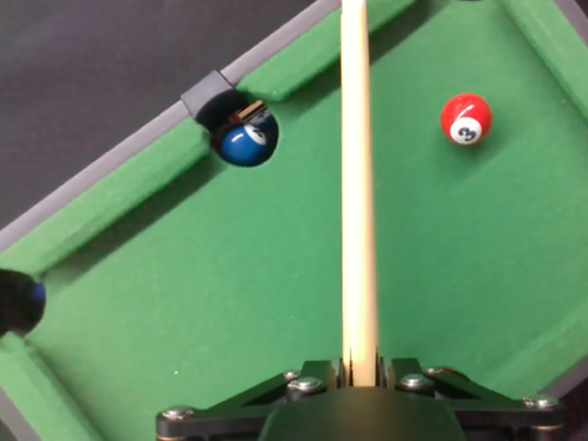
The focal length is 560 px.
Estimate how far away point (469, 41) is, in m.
0.30
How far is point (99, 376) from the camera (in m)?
0.29
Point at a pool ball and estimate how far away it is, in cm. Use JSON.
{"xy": [466, 118], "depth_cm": 27.4}
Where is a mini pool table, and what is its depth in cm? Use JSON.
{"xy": [181, 279], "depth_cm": 29.1}
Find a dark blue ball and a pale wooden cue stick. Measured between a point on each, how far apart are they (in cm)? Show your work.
Dark blue ball: pixel (244, 138), depth ≈ 29.7 cm
Pale wooden cue stick: pixel (358, 180), depth ≈ 19.2 cm
Difference across the image ≈ 6.8 cm
Depth difference = 29.7 - 19.2 = 10.5 cm
Straight-line distance = √(difference across the image² + depth difference²) = √(6.8² + 10.5²) = 12.5 cm
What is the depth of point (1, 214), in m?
0.34
